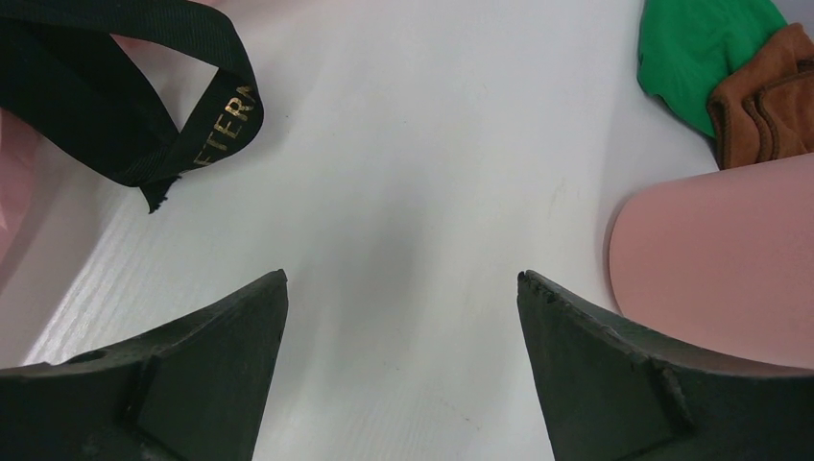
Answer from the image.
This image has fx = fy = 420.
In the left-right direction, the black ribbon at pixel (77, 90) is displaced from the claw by 5 inches left.
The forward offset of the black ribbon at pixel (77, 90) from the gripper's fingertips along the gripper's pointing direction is 2 inches.
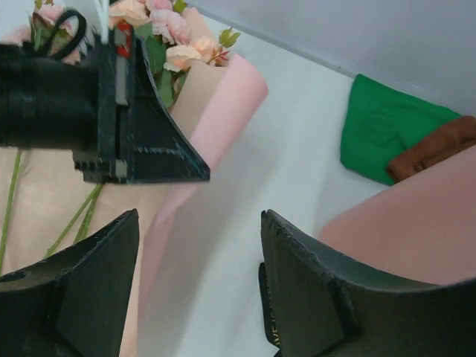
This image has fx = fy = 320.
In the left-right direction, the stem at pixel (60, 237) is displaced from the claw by 7 inches left.
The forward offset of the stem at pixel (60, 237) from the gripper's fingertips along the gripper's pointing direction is 4 inches.
